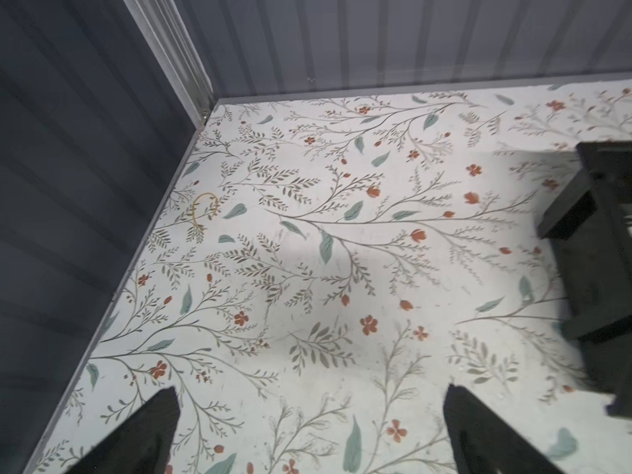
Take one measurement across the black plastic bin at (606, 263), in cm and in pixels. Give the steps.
Actual span ≈ 18.0 cm
Opposite edges: (620, 142), (620, 415)
Apparent span = 415 − 142 = 273 px
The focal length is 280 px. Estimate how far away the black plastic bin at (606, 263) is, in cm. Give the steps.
Depth = focal length × actual span ÷ apparent span = 280 × 18.0 ÷ 273 = 18.5 cm
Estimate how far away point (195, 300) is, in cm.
29.7
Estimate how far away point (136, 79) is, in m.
0.384
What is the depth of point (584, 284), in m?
0.212
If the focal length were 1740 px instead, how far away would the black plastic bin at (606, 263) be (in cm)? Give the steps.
Depth = focal length × actual span ÷ apparent span = 1740 × 18.0 ÷ 273 = 114.7 cm
